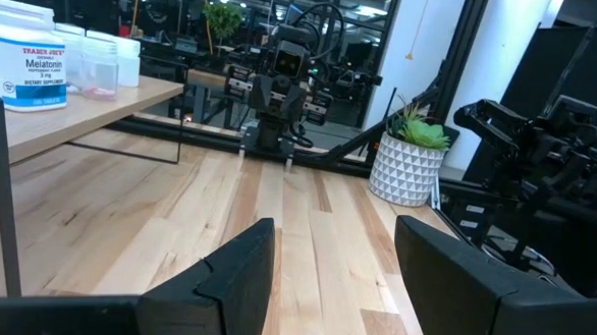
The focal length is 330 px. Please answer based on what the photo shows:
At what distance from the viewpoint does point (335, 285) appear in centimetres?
38.4

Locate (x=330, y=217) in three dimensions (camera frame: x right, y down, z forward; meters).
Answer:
(0.054, 0.084, 0.552)

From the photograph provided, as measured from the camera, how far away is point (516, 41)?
2607 mm

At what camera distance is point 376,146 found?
0.779m

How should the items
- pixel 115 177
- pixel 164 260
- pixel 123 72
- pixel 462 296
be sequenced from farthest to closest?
pixel 115 177 > pixel 123 72 > pixel 164 260 > pixel 462 296

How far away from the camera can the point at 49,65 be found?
0.924ft

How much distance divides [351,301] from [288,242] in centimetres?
12.3

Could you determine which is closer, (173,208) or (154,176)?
(173,208)

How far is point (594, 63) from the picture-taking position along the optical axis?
5.149 feet

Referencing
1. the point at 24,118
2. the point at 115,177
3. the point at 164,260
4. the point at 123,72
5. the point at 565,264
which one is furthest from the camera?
the point at 565,264

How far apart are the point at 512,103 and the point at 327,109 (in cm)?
202.2

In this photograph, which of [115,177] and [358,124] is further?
[358,124]

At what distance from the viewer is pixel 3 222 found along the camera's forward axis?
8.44 inches

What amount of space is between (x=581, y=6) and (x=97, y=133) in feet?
10.340

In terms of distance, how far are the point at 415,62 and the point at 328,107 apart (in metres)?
3.139

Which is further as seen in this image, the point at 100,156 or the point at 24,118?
the point at 100,156

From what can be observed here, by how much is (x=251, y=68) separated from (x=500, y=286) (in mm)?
564

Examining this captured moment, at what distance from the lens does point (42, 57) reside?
274 mm

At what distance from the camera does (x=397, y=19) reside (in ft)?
10.752

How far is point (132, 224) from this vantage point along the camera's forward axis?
413 millimetres

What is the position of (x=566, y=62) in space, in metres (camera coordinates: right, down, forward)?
(1.435, -0.561, 1.734)

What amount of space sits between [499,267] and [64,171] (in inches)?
23.21

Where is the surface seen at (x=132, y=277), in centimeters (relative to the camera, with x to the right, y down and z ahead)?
(-16.6, 11.0, 32.8)
